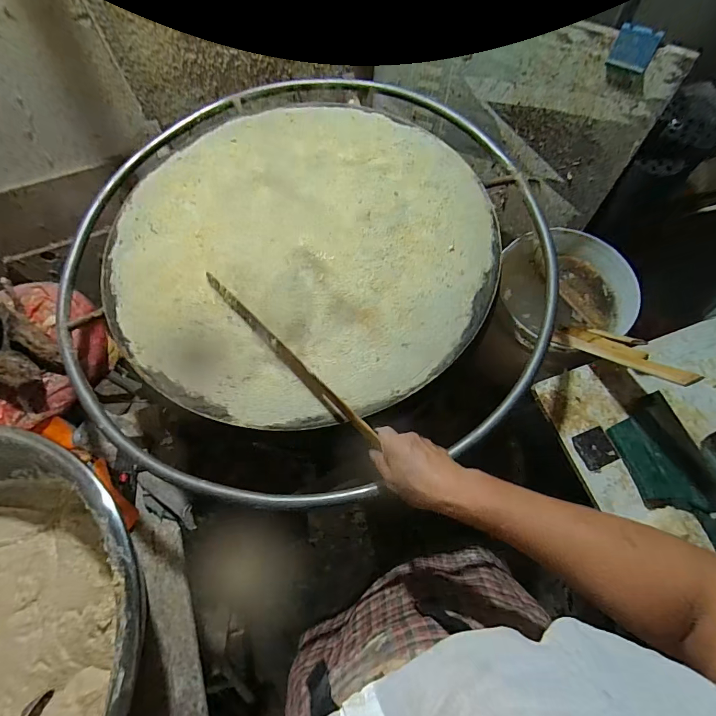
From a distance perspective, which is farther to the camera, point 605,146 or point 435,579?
point 605,146

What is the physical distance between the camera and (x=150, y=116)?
2.702ft

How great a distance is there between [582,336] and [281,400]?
0.607 meters

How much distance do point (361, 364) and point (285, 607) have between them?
1.004 meters

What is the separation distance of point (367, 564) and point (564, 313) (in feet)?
3.040

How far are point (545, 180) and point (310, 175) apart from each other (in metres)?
0.581

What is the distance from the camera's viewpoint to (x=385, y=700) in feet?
0.743

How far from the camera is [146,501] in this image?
69.2 cm

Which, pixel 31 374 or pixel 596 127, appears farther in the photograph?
pixel 596 127

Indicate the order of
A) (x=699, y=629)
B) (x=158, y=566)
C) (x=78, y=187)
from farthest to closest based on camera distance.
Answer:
(x=78, y=187) → (x=158, y=566) → (x=699, y=629)

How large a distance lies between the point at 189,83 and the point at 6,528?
94.1cm

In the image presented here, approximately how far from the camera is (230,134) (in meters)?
0.748

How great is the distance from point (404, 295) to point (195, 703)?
2.251 feet

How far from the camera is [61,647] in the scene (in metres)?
0.593

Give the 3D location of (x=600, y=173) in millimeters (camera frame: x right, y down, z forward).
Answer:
(526, -401, 848)

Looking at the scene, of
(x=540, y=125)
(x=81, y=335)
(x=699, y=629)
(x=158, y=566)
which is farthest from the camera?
(x=540, y=125)

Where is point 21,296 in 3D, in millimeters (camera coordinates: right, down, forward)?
(-679, -124, 789)

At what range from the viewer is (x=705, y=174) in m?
1.103

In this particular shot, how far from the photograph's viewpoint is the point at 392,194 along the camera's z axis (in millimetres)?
669

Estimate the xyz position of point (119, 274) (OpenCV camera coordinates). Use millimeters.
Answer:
(-384, -134, 630)

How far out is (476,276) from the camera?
0.603 metres

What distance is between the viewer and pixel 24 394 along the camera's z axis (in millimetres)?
706

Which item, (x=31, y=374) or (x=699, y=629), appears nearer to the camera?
(x=699, y=629)
